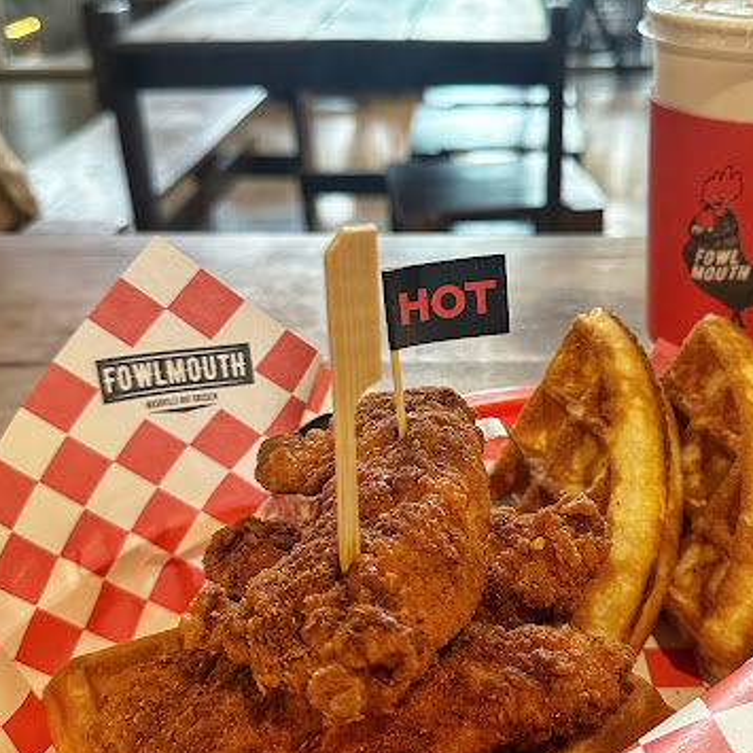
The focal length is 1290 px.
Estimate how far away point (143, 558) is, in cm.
43.2
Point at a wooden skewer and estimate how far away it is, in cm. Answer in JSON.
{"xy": [351, 361], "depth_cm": 32.9}
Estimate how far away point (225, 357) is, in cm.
45.6
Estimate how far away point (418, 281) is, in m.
0.36
